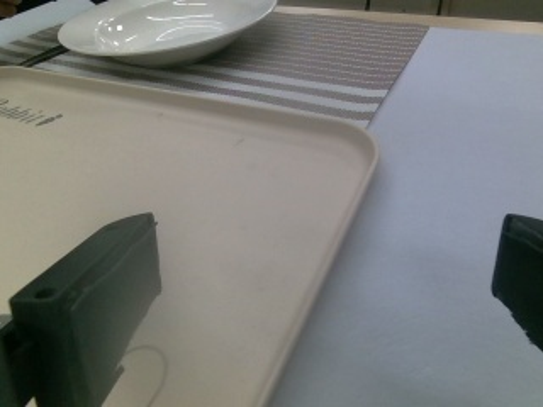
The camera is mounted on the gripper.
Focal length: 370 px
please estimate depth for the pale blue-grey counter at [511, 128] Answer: about 22.6 centimeters
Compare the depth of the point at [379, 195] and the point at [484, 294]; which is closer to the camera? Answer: the point at [484, 294]
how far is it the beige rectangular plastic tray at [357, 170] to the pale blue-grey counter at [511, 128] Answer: about 11.0 centimeters
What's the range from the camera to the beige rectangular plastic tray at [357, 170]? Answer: about 20.8 centimeters
